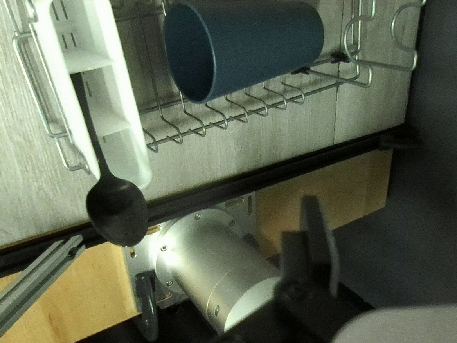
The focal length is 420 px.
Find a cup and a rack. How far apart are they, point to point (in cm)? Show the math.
Cup: pixel (239, 41), depth ≈ 37.1 cm
Rack: pixel (171, 119), depth ≈ 46.3 cm
Gap in the image plane ≈ 9.4 cm
Depth gap = 46.3 - 37.1 = 9.2 cm
Straight-line distance = √(gap in the image plane² + depth gap²) = √(9.4² + 9.2²) = 13.2 cm
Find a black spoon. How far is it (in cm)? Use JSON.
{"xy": [116, 204], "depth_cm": 30.1}
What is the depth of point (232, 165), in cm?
54.1
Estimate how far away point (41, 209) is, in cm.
42.7
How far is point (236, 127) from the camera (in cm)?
52.0
